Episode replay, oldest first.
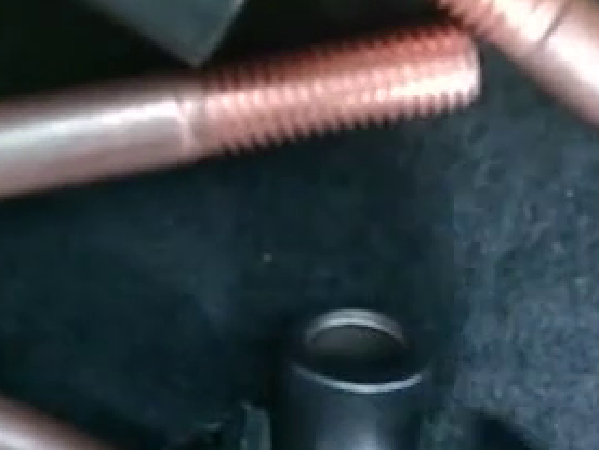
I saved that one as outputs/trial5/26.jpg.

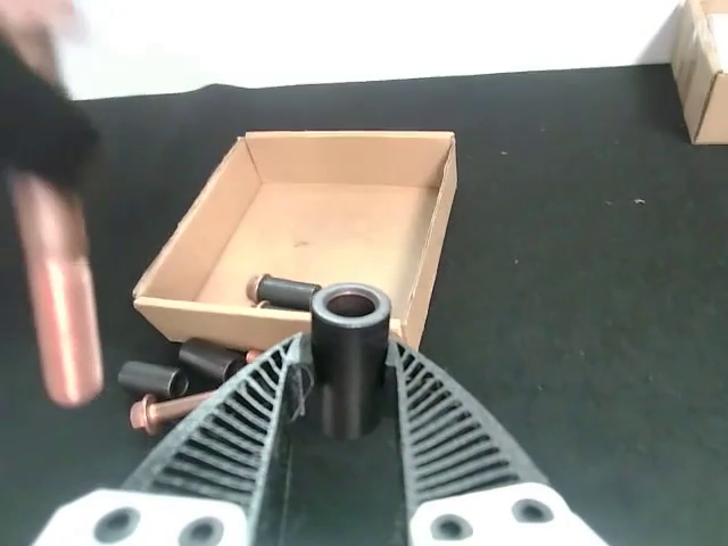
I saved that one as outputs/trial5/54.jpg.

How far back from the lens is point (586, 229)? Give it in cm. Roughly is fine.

32

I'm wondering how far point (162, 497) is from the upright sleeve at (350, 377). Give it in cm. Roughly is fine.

6

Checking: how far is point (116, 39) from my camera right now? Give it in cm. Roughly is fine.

53

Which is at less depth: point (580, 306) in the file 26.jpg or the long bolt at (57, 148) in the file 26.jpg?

long bolt at (57, 148) in the file 26.jpg

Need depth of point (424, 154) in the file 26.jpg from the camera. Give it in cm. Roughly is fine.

12

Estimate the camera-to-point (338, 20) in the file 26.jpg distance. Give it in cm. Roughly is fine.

11

